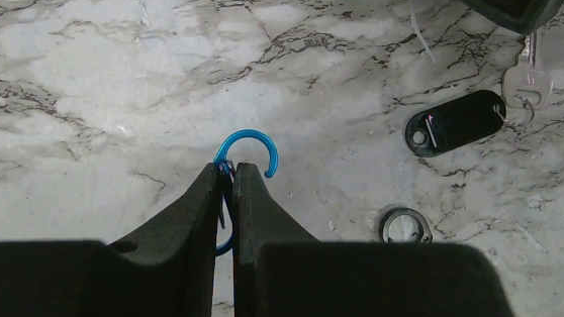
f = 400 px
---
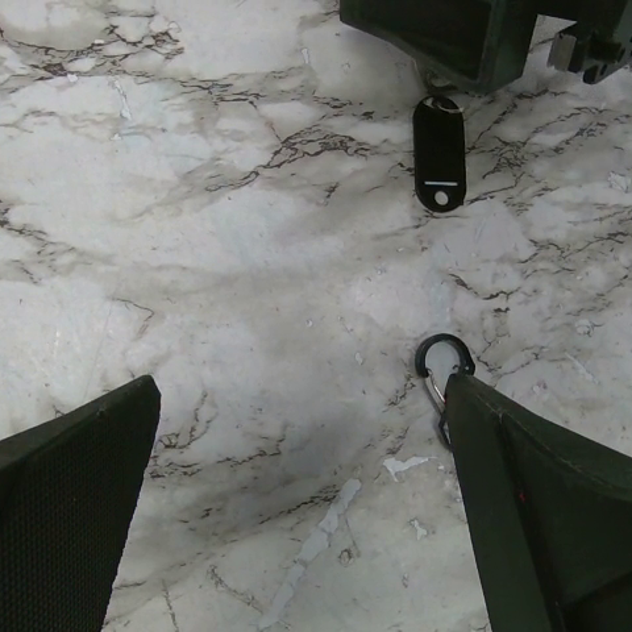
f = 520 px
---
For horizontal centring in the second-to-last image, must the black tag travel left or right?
Left
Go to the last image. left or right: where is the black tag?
Right
